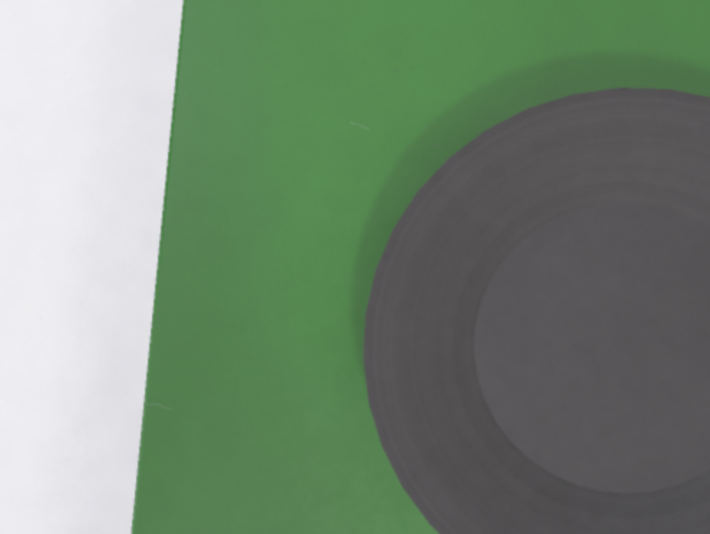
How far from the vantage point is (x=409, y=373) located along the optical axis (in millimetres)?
343

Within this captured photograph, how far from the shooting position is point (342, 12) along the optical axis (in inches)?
13.91

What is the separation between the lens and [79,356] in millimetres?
1174

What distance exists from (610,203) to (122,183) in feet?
2.978

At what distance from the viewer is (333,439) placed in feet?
1.189

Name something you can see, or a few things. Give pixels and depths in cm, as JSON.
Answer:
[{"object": "plate", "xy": [616, 348], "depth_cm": 34.6}]

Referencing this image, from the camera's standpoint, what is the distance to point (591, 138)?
332 millimetres

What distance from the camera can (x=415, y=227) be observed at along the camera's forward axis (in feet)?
1.103

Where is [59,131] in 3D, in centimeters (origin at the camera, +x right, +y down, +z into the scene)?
(-38.5, -17.6, 116.1)

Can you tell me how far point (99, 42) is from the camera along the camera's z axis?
45.25 inches

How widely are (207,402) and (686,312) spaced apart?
0.614ft

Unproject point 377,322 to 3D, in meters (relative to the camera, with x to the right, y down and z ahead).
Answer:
(0.008, 0.020, 0.339)

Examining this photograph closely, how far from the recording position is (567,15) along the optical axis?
1.132 ft
